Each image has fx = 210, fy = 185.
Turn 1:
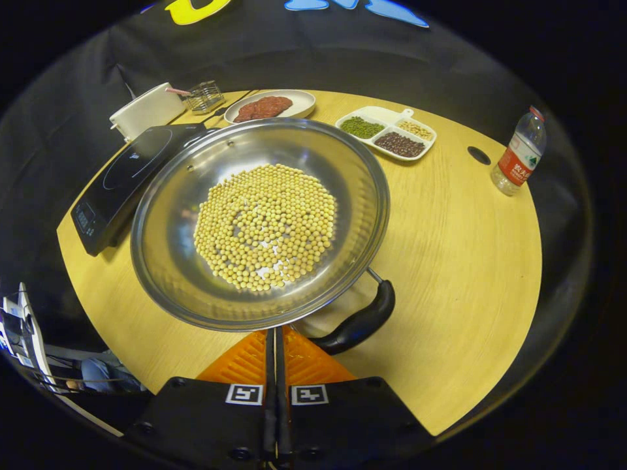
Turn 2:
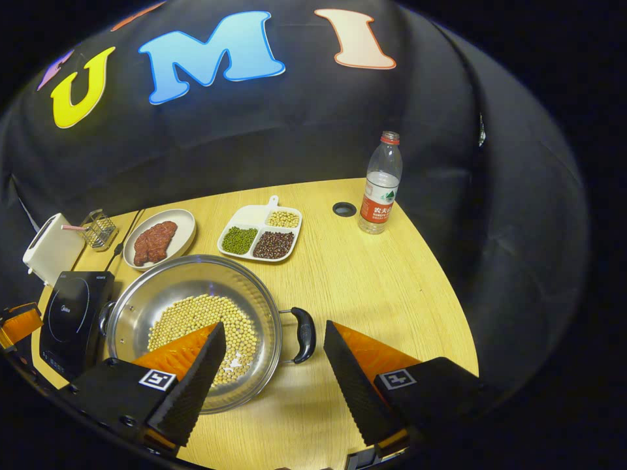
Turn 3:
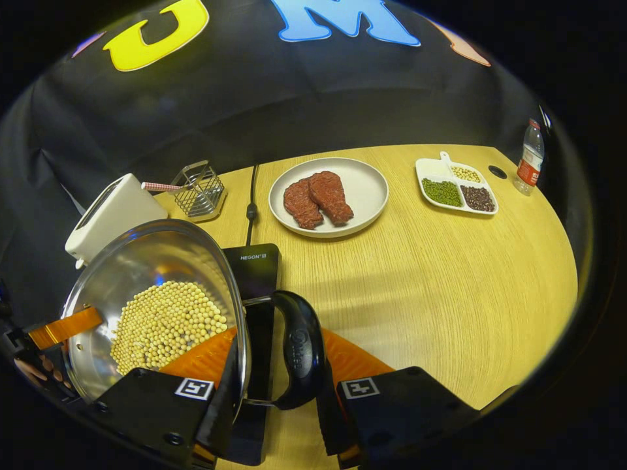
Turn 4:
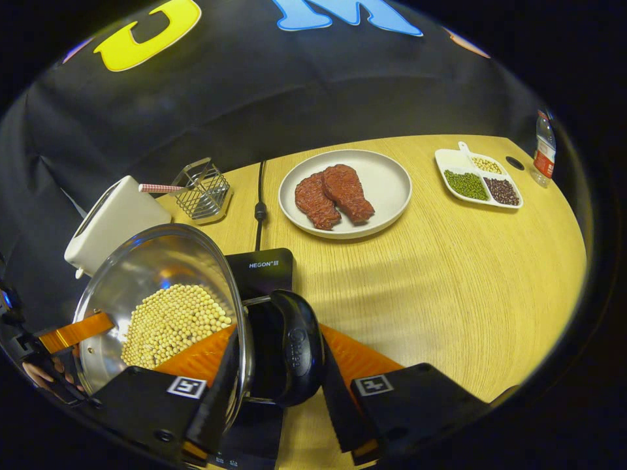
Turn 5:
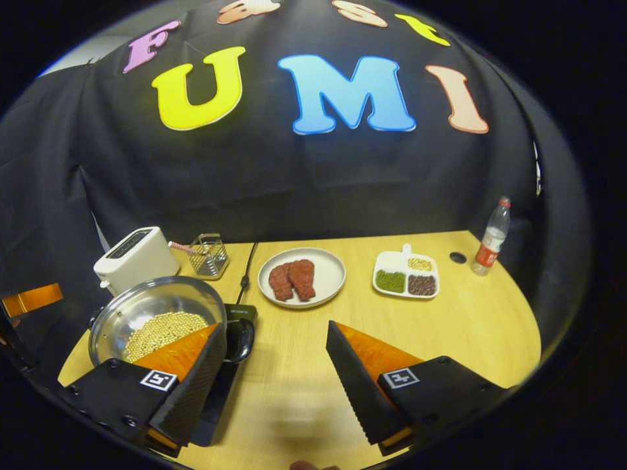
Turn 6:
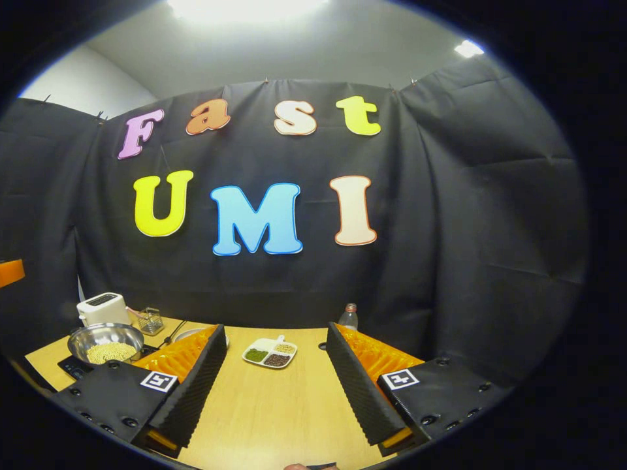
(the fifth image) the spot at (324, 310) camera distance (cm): 40.6
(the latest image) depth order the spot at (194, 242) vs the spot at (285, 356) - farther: spot at (194, 242)
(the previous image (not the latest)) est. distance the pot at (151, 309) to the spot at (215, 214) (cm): 42.0
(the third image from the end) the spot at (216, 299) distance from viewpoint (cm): 16.7
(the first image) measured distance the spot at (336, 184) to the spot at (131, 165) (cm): 40.4
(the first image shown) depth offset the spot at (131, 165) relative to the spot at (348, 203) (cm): 7.8
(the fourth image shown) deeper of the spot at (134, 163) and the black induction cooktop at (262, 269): spot at (134, 163)
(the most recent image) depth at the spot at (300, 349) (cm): 61.7
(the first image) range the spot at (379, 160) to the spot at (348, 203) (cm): 15.0
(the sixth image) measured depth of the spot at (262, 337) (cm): 68.6
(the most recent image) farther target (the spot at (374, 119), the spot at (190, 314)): spot at (374, 119)
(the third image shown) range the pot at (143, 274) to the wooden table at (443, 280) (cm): 38.0
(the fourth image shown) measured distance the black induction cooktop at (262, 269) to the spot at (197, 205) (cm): 24.7
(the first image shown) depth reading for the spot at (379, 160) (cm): 29.4
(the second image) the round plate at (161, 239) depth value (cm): 39.0
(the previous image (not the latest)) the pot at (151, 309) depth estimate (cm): 25.7
